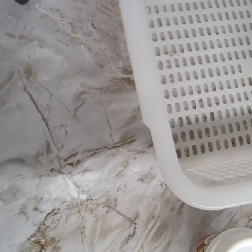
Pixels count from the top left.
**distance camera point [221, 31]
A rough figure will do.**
Close to 12 inches.

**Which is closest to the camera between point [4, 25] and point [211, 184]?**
Closer: point [211, 184]

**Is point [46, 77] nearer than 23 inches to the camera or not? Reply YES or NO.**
YES.

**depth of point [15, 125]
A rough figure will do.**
It's roughly 10 inches from the lens.

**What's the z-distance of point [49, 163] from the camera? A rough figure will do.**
Roughly 10 inches from the viewpoint.

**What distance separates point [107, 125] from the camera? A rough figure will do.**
Depth: 11 inches.

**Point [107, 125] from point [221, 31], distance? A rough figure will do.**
About 7 inches.

